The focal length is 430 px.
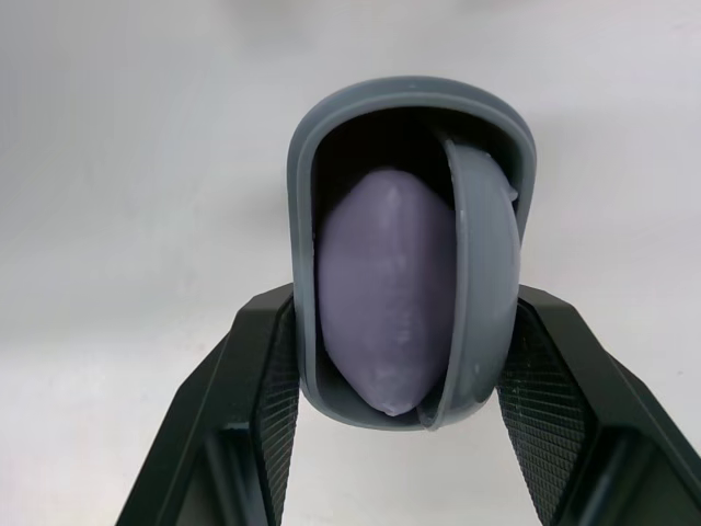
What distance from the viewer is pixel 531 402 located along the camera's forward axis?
71 mm

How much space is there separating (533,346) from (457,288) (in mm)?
17

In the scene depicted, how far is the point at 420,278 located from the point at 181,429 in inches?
1.60

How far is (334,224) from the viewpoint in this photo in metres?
0.070

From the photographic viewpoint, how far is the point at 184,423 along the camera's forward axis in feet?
0.197

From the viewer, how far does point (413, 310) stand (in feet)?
0.216

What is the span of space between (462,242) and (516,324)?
2.2 cm

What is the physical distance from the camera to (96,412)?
145 millimetres

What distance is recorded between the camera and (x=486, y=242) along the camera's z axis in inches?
2.52

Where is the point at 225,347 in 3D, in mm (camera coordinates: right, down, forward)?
(-20, 13, 67)

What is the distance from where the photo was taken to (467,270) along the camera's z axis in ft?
0.208

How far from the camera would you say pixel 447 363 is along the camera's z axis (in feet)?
0.238

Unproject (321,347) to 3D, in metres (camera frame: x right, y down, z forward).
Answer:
(-0.006, 0.016, 0.081)

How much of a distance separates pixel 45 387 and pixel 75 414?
14 mm

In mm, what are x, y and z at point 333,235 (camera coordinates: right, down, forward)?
(-3, -5, 70)

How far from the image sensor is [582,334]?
2.65 inches
